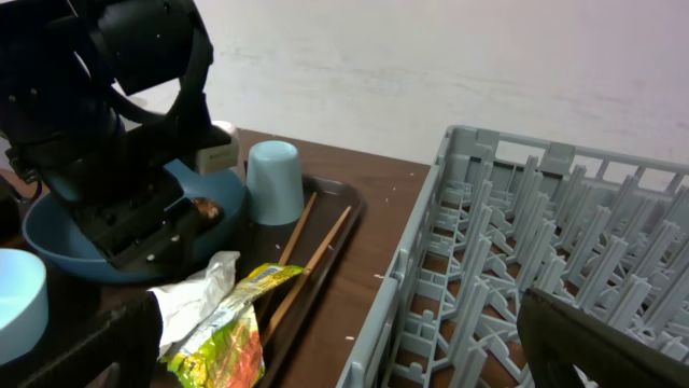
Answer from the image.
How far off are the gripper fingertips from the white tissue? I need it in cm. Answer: About 21.2 cm.
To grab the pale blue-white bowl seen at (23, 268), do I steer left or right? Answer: Hmm, left.
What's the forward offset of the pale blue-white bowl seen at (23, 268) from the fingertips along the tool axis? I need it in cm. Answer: Around 15.0 cm forward.
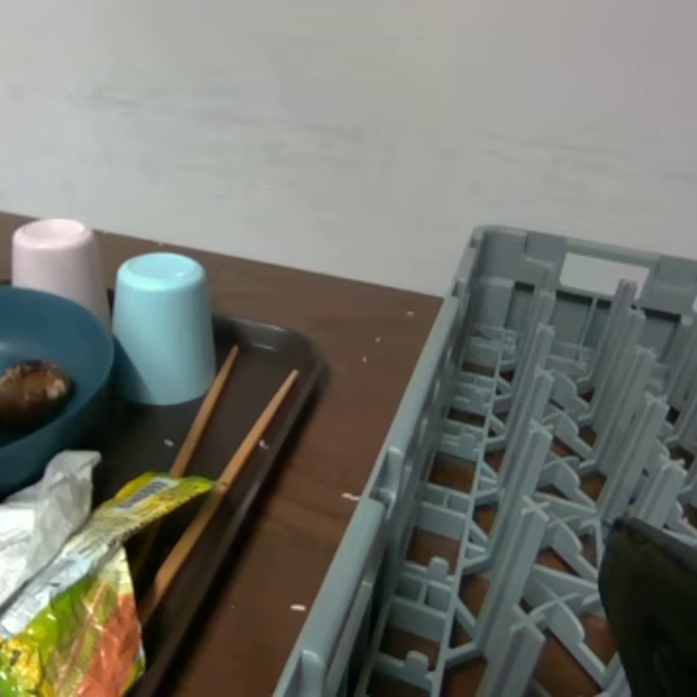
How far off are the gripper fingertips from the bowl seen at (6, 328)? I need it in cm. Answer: About 39.7 cm.
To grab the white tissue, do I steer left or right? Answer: Hmm, left.
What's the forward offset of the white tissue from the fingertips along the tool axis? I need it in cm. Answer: Around 13.6 cm forward.
